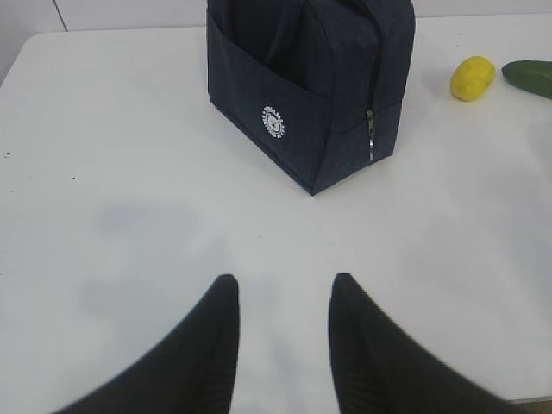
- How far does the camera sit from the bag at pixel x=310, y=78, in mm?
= 356
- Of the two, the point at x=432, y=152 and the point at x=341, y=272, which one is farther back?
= point at x=432, y=152
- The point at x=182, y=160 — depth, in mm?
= 477
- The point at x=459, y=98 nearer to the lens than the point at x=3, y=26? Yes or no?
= Yes
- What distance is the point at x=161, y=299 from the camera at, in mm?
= 371
